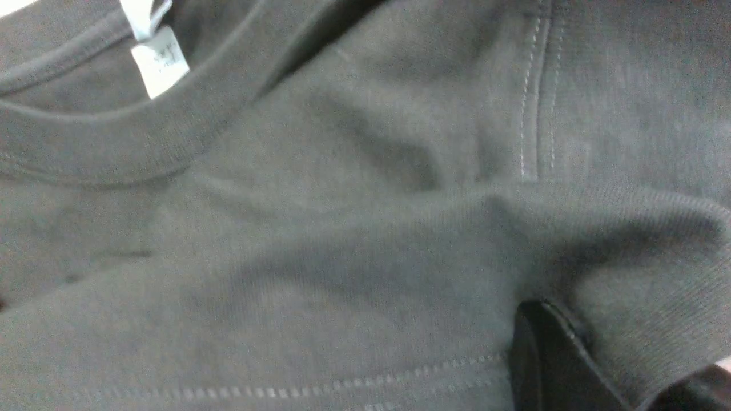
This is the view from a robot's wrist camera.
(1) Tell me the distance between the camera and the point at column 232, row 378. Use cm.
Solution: 13.9
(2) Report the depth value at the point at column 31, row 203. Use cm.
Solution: 19.8
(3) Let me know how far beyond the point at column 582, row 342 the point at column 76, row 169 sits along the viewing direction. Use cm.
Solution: 8.7
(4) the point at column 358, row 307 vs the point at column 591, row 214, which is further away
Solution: point at column 358, row 307
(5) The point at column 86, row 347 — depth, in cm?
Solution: 14.6
